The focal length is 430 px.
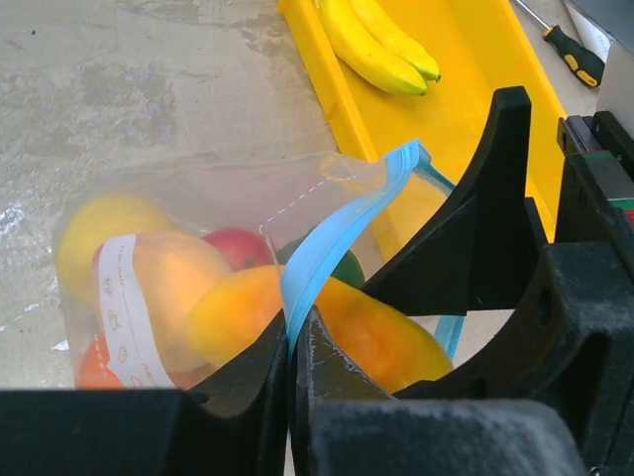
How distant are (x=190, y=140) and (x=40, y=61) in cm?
13.4

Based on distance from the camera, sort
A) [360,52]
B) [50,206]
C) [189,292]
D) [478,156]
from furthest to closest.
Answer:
[360,52], [50,206], [189,292], [478,156]

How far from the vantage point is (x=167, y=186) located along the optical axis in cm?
35.3

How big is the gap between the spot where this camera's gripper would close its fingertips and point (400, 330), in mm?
52

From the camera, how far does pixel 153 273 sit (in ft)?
0.656

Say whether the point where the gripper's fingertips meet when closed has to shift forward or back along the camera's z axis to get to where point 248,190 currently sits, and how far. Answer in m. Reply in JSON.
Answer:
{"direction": "forward", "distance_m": 0.225}

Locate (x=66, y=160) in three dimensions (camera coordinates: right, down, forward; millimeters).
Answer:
(-197, -61, 336)

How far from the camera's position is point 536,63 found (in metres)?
0.443

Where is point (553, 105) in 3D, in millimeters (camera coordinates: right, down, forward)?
(244, -136, 433)

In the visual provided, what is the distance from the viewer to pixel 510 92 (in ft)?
0.495

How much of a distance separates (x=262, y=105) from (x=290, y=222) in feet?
0.395

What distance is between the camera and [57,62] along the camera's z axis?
35.5 centimetres

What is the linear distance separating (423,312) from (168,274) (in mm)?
123

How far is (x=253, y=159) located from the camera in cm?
38.5

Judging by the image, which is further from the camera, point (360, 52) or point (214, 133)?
point (360, 52)

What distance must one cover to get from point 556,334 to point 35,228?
1.147 feet

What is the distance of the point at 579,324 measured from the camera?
0.070 m

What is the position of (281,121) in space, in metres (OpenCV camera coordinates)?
(-0.033, -0.110, 0.405)

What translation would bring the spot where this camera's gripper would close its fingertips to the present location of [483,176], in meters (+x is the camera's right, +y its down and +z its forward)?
(0.070, -0.049, 0.014)

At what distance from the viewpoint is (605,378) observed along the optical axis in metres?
0.074

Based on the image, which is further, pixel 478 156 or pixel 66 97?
pixel 66 97

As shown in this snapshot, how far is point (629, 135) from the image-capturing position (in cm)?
11.0

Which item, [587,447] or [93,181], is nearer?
[587,447]

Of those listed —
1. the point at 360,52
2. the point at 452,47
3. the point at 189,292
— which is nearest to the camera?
the point at 189,292

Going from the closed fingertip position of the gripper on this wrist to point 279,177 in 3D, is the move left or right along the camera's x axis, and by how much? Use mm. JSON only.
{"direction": "left", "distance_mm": 28}

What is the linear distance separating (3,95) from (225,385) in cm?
37.0

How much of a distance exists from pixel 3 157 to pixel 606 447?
395mm
